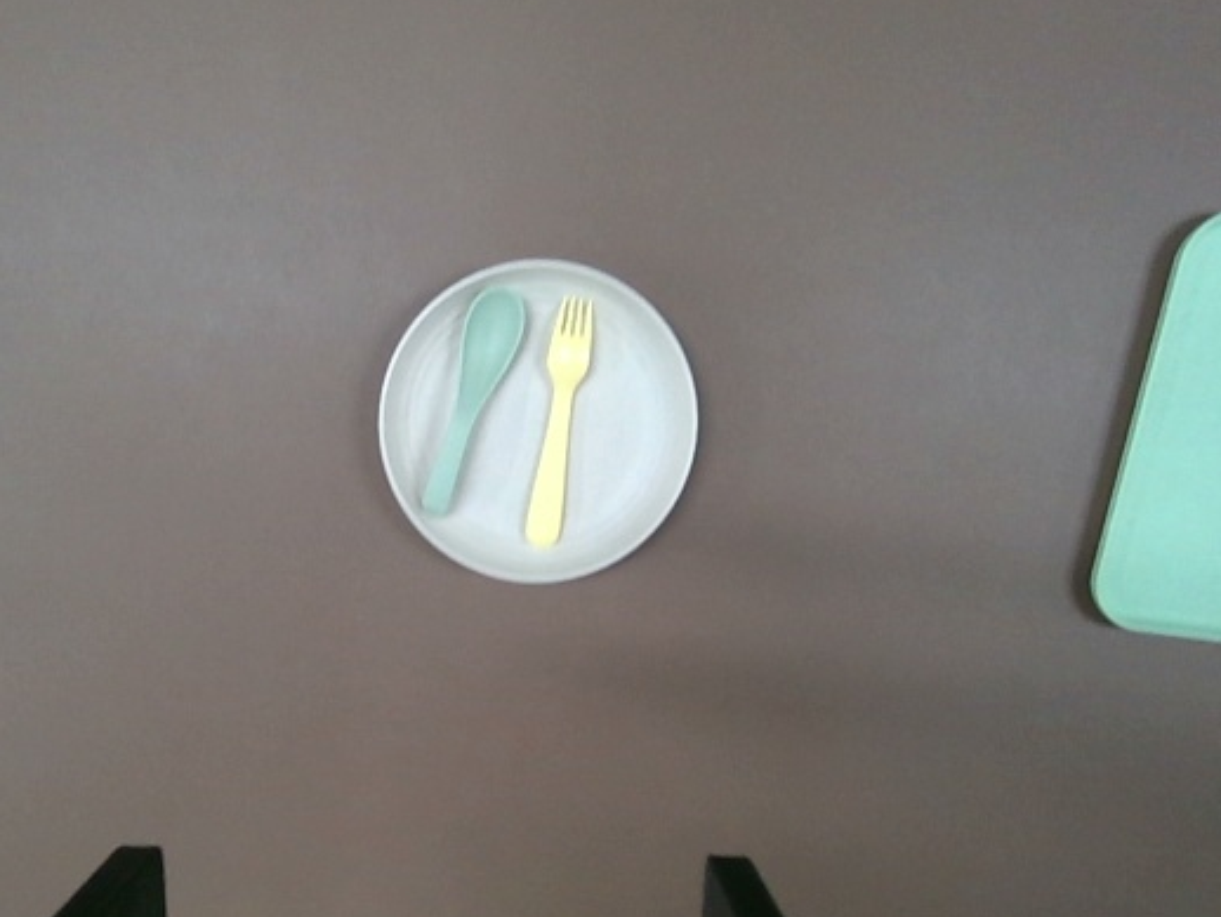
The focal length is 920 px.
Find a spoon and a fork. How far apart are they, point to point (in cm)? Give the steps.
Spoon: at (498, 314), depth ≈ 57.4 cm
Fork: at (576, 317), depth ≈ 57.7 cm
Difference across the image ≈ 4.9 cm
Depth difference = 57.7 − 57.4 = 0.3 cm
Total distance = √(difference across the image² + depth difference²) = √(4.9² + 0.3²) = 4.9 cm
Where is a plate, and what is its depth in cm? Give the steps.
Pixel: (635, 404)
Opposite edges: (538, 260), (538, 583)
Span in the image = 583 − 260 = 323 px
True span ≈ 20.6 cm
Distance = focal length × true span ÷ span in the image = 920 × 20.6 ÷ 323 = 58.7 cm
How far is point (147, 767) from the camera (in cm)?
64.2
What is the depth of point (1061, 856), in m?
0.631
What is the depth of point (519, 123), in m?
0.566
